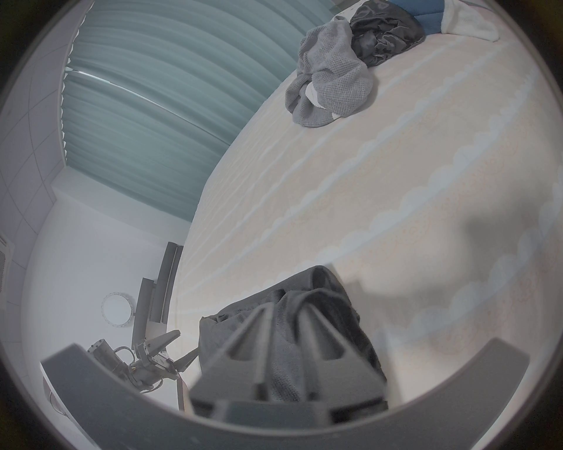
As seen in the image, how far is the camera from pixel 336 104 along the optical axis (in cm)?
16.5

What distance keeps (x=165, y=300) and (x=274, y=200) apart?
2.421m

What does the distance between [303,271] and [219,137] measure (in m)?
1.646

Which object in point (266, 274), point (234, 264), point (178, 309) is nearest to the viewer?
point (266, 274)

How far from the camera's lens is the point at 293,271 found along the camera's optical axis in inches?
6.13

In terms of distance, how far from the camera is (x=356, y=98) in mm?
145

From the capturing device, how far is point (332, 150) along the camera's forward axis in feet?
0.575

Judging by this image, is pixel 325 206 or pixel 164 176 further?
pixel 164 176

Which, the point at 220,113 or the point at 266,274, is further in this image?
the point at 220,113

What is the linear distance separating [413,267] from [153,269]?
2843 mm

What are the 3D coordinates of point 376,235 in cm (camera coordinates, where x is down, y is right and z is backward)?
(0.8, 7.3, -10.5)

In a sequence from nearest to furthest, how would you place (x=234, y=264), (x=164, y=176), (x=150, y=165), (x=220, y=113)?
1. (x=234, y=264)
2. (x=220, y=113)
3. (x=150, y=165)
4. (x=164, y=176)

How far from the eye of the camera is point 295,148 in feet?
0.818

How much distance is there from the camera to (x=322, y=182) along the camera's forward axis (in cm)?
17.0

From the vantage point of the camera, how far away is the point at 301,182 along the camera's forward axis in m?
0.201

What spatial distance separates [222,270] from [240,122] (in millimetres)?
1432

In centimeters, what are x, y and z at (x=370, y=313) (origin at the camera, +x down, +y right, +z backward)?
(6.1, 6.2, -8.8)

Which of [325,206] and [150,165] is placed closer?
[325,206]

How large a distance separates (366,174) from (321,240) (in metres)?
0.077

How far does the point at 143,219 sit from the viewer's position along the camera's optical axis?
184.0 centimetres

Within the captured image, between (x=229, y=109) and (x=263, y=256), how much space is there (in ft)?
4.862

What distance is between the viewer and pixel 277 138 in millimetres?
336

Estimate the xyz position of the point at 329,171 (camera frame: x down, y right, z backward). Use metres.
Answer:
(-0.062, 0.056, -0.167)
